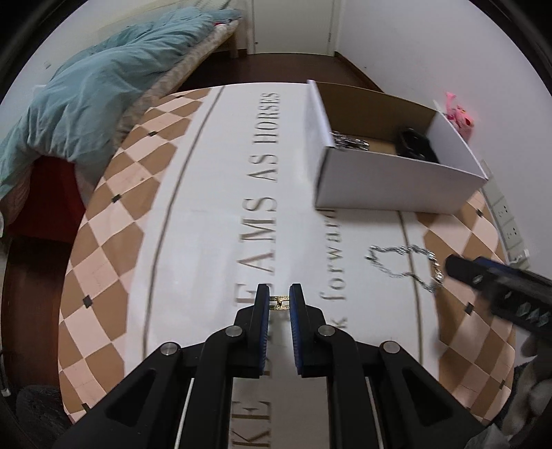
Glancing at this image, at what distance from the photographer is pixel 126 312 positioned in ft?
0.456

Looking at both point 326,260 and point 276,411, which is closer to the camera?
point 276,411

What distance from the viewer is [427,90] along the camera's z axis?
0.675 m

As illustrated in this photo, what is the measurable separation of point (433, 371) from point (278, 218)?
20.0 cm

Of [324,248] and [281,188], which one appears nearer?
[324,248]

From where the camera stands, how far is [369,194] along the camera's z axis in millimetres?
169

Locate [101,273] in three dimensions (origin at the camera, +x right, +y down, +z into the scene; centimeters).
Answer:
(-17.3, 3.7, 15.3)

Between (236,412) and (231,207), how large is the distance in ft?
0.562

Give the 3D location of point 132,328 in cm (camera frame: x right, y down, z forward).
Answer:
(-12.1, 7.8, 13.3)

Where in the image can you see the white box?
(397, 187)

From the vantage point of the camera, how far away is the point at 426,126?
204mm

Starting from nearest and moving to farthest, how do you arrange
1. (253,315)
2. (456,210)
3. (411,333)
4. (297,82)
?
(253,315) < (411,333) < (456,210) < (297,82)

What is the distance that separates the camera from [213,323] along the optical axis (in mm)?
141

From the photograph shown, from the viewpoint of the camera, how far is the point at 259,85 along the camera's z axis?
310 mm

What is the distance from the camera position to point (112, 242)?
0.551 ft

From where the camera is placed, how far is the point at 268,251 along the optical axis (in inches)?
6.64

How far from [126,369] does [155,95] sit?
0.553 meters

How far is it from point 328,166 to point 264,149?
4.25 inches
